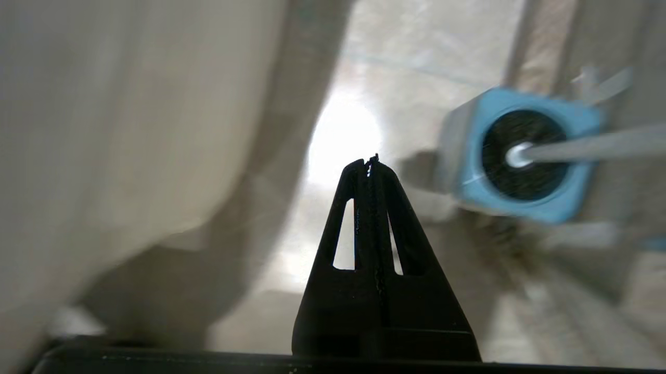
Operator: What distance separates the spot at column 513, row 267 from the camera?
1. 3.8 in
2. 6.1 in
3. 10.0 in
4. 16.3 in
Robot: 4
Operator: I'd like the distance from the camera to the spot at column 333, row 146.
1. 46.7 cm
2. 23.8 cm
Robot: 1
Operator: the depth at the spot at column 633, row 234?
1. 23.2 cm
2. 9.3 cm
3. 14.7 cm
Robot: 1
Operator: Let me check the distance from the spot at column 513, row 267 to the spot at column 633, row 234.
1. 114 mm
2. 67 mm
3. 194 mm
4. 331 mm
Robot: 3
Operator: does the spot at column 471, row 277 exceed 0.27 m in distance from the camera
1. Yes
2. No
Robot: 1
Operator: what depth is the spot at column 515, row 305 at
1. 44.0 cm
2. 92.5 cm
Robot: 1
